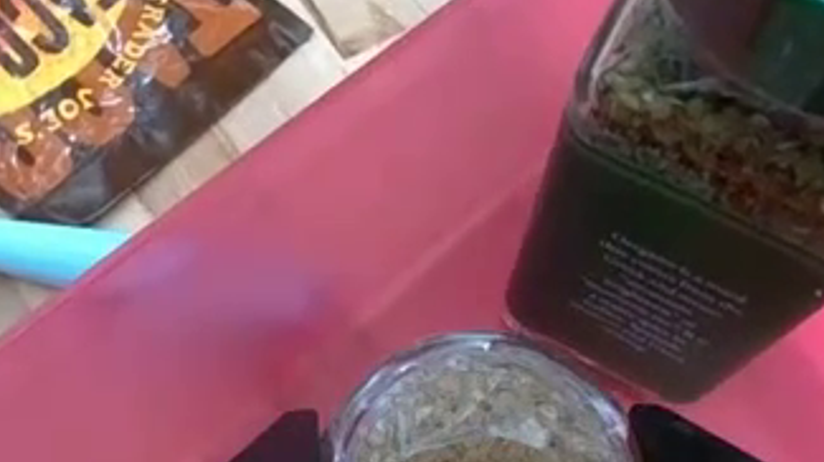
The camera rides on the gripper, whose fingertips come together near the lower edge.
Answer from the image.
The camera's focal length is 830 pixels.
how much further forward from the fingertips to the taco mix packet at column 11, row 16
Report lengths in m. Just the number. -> 0.103
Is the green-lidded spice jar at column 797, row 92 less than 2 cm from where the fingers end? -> nope
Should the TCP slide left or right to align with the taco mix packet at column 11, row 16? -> left
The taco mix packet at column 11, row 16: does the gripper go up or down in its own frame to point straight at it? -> up
